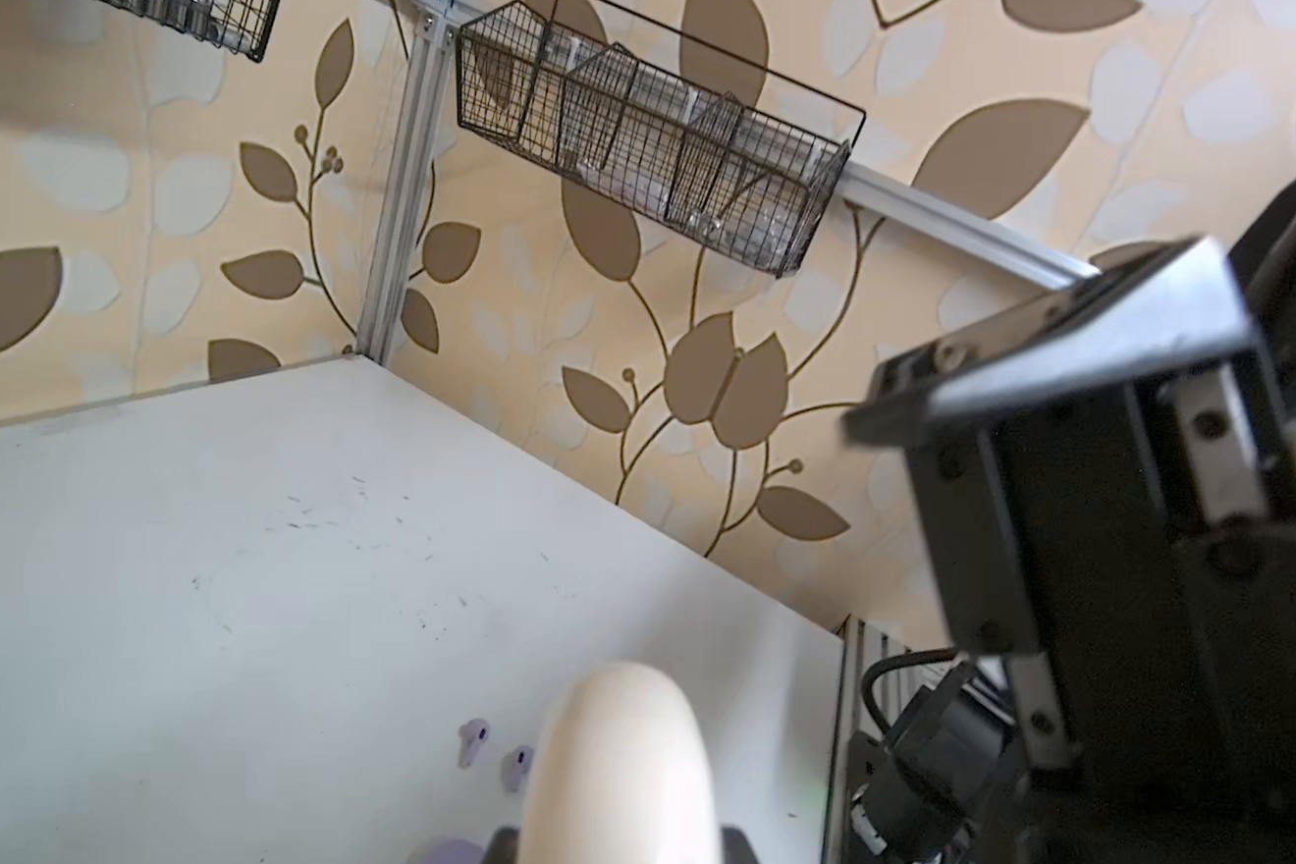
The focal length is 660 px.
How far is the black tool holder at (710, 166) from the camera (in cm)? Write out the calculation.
Actual span: about 43.1 cm
Edge pixels: (458, 30), (830, 199)
Span in pixels = sqrt((830 - 458)^2 + (199 - 30)^2) = 409 px
Depth = focal length * actual span / span in pixels = 660 * 43.1 / 409 = 69.6 cm
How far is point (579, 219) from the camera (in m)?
0.792
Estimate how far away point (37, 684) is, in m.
0.369
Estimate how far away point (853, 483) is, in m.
0.758
